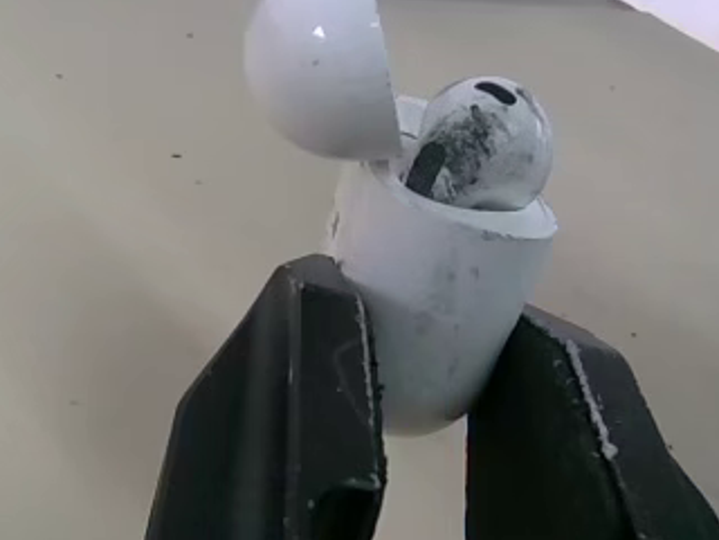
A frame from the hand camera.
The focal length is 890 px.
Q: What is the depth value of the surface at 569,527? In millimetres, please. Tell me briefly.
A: I'd estimate 68 millimetres.
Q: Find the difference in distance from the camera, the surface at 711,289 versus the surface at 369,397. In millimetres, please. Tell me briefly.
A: Around 240 millimetres deeper.
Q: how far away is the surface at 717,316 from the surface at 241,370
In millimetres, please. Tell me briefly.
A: My estimate is 254 millimetres.
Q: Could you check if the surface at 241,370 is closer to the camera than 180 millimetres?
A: Yes
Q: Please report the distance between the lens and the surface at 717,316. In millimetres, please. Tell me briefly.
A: Maybe 292 millimetres.
